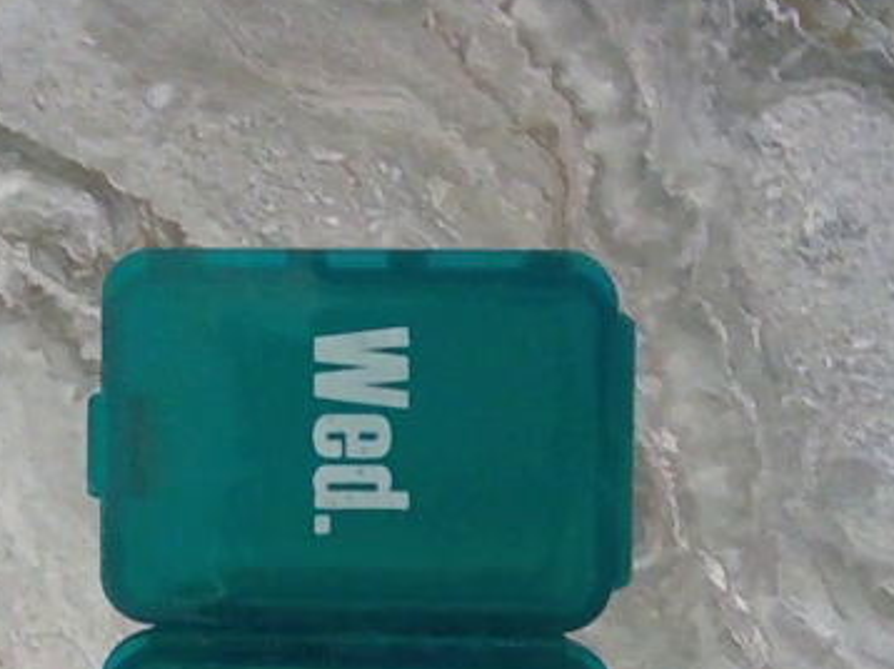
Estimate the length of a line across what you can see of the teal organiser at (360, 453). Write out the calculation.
Real size ≈ 3.3 cm
Edges: (132, 637), (569, 640)
Size in the image = √((569 - 132)² + (640 - 637)²) = 437 px
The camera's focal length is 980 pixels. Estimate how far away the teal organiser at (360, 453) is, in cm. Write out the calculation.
Distance from the camera = focal length × real size / size in the image = 980 × 3.3 / 437 = 7.4 cm
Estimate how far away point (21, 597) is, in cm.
31.3
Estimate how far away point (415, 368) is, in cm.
7.0
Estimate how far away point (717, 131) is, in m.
0.26
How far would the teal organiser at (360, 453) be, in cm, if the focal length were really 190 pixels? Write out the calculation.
Distance from the camera = focal length × real size / size in the image = 190 × 3.3 / 437 = 1.4 cm
